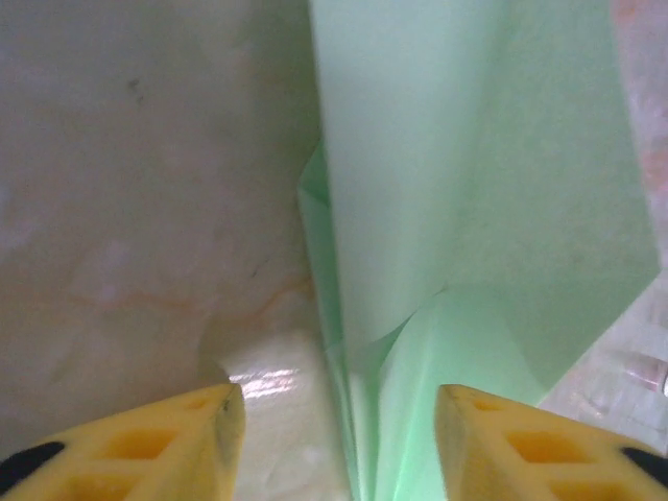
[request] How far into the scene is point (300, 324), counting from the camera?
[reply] About 10.3 centimetres
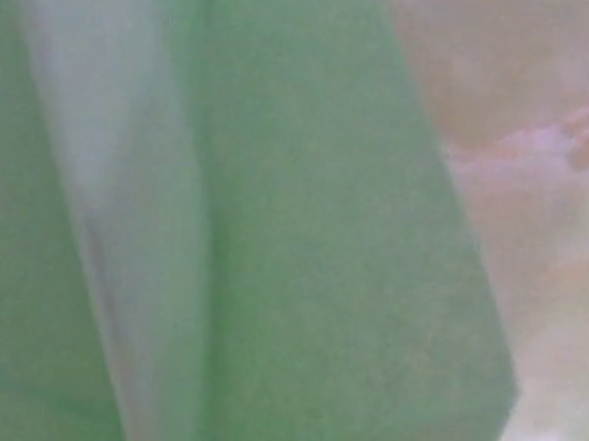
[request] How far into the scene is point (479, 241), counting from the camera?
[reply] About 12.8 centimetres
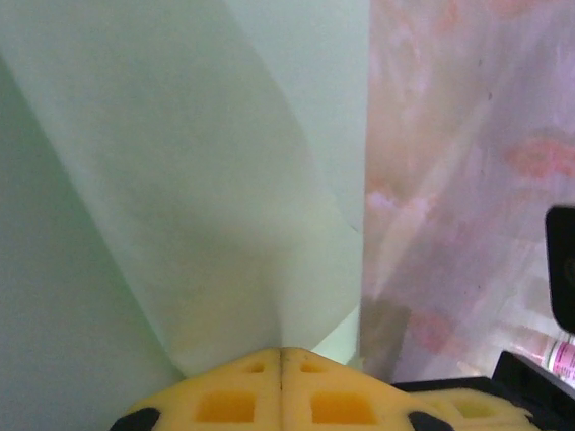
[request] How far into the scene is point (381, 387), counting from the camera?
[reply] About 7.1 centimetres
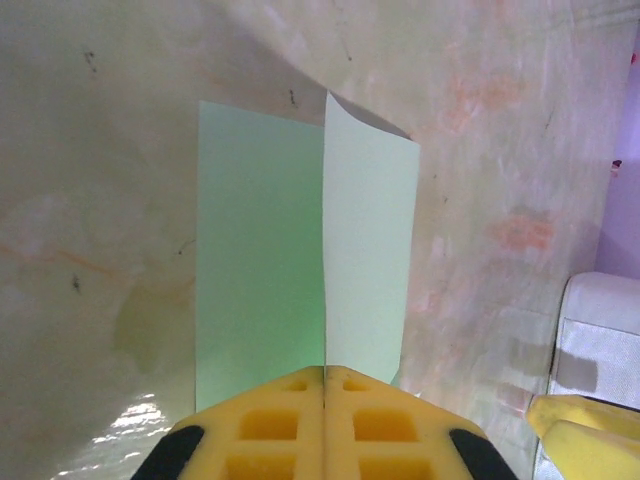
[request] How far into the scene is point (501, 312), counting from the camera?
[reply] About 28.0 centimetres
